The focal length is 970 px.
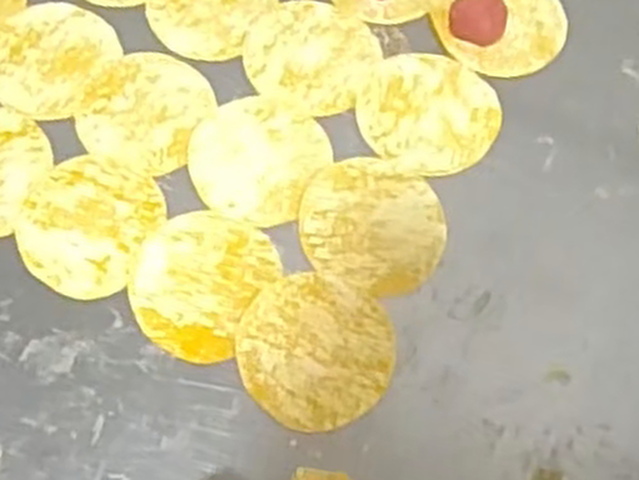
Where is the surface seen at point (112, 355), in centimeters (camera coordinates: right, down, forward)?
(-11.1, 6.2, 51.3)

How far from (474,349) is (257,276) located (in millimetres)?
124

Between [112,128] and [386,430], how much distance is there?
0.234 m

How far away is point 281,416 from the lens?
0.507 meters

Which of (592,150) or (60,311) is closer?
(60,311)

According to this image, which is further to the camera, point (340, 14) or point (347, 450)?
point (340, 14)

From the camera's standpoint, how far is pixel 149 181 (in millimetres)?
552

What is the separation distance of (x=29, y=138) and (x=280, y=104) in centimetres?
15.1

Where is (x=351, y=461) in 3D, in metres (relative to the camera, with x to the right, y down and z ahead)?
(0.016, 0.112, 0.499)

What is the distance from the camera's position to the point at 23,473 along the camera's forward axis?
48.7 centimetres

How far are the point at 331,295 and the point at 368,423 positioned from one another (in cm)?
7.2

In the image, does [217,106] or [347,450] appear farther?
[217,106]

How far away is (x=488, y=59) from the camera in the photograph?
1.974ft

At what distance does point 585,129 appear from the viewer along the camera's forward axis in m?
0.589

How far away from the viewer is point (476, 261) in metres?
0.550

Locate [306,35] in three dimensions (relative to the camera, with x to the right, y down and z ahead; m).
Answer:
(-0.008, -0.128, 0.598)

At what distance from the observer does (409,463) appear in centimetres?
50.2

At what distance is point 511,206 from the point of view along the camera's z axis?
56.4 centimetres

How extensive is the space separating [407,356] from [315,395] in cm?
5.4

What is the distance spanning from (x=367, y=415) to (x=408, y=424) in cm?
2.2

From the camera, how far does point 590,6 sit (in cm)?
62.3
